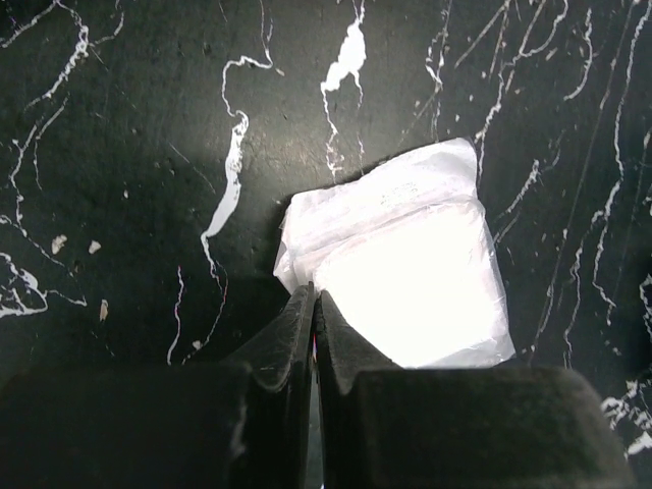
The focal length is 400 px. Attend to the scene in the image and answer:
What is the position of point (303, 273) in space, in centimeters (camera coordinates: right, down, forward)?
(-0.6, 1.0, 14.8)

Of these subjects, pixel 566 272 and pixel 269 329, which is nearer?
pixel 269 329

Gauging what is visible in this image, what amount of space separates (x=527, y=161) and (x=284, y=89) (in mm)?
114

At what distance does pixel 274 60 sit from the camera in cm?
14.9

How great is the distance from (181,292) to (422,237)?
9.6cm

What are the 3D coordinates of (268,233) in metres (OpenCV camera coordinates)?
(-0.020, -0.005, 0.159)

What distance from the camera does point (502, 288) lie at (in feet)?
0.584

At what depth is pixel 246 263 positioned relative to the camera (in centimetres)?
15.8

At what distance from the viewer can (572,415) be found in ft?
0.101

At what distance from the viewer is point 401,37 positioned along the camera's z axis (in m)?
0.158

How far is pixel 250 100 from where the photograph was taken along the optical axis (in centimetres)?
14.9

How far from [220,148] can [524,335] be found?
167 millimetres

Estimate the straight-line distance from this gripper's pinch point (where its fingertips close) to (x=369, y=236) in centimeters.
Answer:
3.1

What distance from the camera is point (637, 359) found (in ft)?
0.712

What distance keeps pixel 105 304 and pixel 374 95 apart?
0.131 m

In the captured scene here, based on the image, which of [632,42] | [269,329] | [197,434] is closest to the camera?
[197,434]

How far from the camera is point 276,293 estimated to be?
0.163 meters

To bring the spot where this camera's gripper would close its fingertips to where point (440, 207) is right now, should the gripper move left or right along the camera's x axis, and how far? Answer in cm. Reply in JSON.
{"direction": "right", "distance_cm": 5.0}

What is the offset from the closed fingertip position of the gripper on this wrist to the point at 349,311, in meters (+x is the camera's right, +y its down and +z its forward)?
(0.014, 0.006, 0.006)

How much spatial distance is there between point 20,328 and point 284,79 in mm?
133

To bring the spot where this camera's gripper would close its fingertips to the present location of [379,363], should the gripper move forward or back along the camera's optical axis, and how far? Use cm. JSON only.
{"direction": "back", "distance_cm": 6.9}

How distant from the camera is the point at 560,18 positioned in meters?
0.174

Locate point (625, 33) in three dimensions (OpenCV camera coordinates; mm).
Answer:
(142, -99, 183)

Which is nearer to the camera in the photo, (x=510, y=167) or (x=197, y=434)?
(x=197, y=434)

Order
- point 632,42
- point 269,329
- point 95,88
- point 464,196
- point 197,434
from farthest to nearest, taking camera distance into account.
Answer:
point 632,42
point 464,196
point 95,88
point 269,329
point 197,434

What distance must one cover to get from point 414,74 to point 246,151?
0.247 ft
